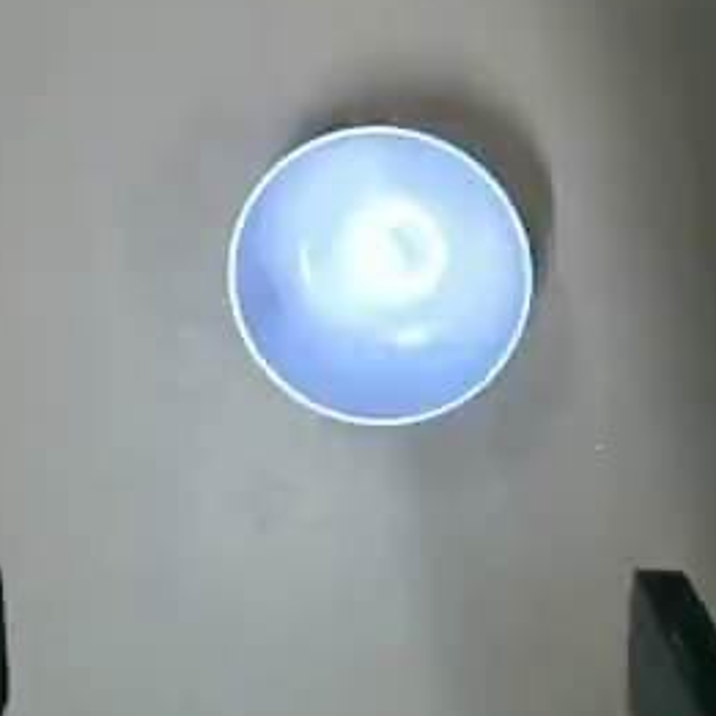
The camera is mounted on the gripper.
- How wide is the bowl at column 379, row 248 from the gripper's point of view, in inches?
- 5.3 inches
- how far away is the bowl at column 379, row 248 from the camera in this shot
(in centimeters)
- 51.0 centimeters
